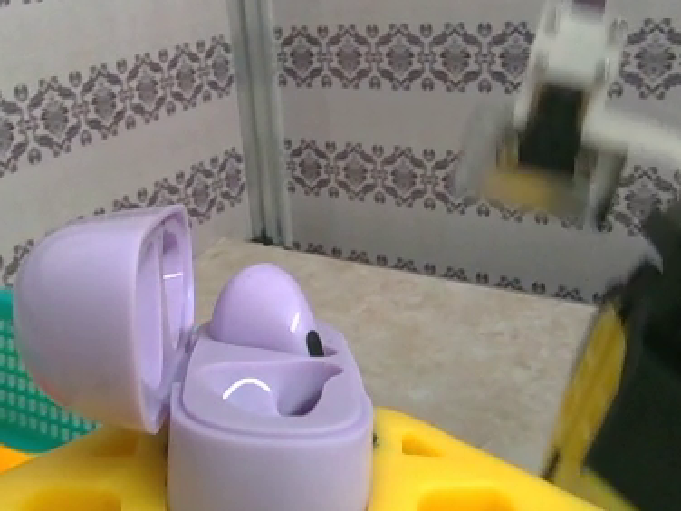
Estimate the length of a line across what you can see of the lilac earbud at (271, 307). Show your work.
Actual size ≈ 1.2 cm
Endpoints: (220, 298), (312, 314)
Size in the image = sqrt((312 - 220)^2 + (314 - 298)^2) = 93 px
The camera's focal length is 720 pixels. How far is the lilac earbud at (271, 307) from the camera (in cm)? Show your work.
Distance = focal length * actual size / size in the image = 720 * 1.2 / 93 = 9.3 cm
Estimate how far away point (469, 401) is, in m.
0.520
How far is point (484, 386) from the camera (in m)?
0.535
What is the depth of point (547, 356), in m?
0.562
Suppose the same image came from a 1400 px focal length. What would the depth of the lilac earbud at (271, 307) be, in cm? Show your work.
Distance = focal length * actual size / size in the image = 1400 * 1.2 / 93 = 18.1 cm
